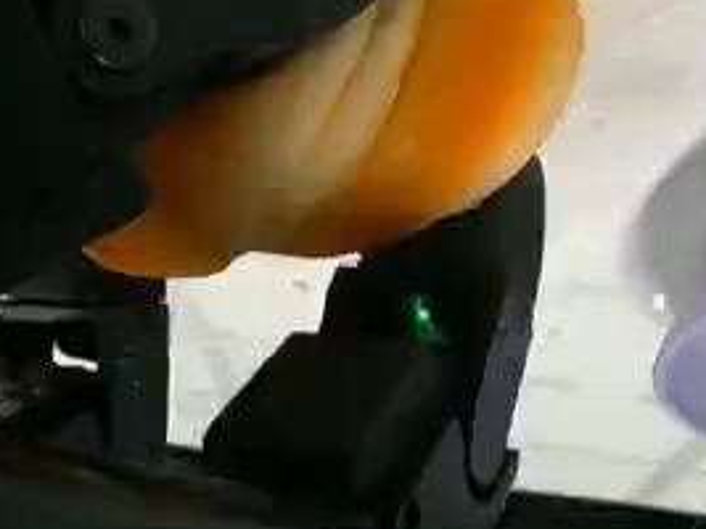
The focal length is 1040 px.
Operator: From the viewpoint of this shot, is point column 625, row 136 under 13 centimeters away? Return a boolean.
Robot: false
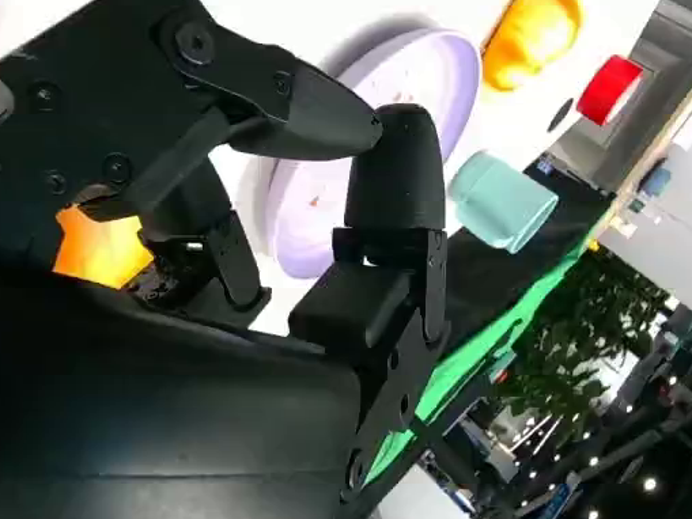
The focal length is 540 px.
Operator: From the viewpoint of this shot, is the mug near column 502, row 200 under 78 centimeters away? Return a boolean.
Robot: true
